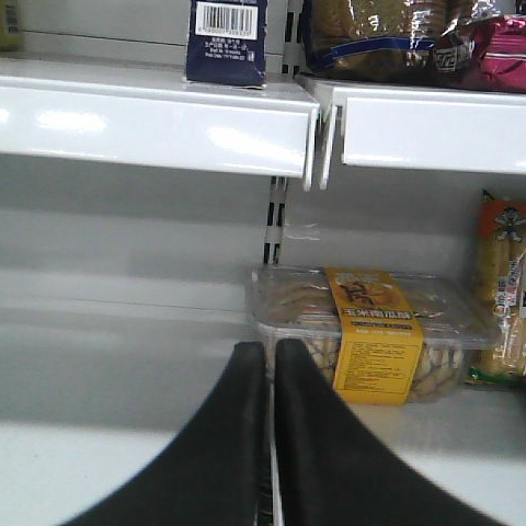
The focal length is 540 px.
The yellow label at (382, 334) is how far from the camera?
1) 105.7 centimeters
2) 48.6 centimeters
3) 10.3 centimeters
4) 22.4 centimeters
2
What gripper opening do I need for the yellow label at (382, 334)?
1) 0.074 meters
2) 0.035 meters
1
